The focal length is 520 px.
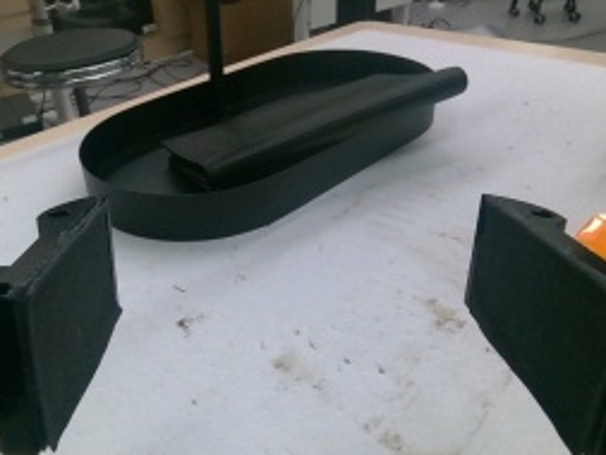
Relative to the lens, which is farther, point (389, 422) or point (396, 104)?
point (396, 104)

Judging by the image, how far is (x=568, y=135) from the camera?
39.6 centimetres

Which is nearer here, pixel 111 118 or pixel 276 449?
pixel 276 449

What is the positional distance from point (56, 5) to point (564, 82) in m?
1.784

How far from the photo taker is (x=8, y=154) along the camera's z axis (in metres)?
0.419

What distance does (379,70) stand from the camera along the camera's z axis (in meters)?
0.472

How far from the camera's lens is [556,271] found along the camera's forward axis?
0.086 meters

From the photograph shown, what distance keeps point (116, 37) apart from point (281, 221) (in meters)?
1.031

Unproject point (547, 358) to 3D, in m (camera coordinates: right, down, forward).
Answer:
(0.039, 0.021, 0.089)

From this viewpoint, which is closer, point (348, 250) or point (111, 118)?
point (348, 250)

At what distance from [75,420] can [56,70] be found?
992mm

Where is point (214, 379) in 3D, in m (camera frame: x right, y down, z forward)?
(-0.036, 0.061, 0.208)

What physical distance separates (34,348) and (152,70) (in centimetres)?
267.8

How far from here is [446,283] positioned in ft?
0.847

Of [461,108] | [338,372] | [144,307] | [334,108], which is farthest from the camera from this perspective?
[461,108]

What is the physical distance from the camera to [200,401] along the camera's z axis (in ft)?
0.653

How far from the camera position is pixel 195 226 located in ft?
0.919

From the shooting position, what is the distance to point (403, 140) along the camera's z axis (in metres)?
0.378

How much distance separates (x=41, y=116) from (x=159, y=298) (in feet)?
6.743

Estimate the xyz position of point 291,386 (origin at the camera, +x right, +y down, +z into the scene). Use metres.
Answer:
(-0.005, 0.063, 0.206)

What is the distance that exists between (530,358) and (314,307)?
6.08 inches

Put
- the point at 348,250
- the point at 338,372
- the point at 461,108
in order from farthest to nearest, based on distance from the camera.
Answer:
the point at 461,108
the point at 348,250
the point at 338,372

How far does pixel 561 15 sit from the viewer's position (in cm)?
313.6
